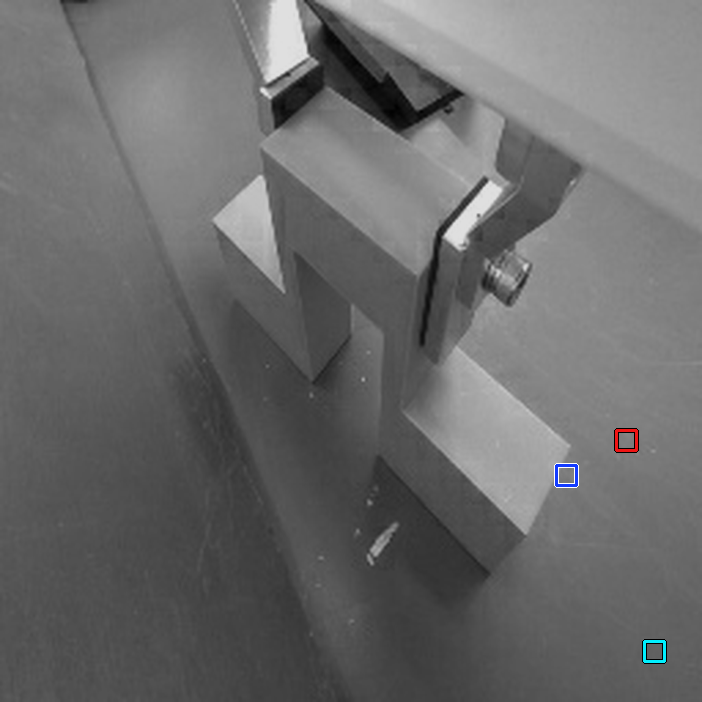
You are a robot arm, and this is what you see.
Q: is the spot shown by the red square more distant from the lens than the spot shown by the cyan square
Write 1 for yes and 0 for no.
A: 1
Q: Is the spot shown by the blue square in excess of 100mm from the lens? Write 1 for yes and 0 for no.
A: 1
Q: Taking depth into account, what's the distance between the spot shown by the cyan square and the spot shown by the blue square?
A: 55mm
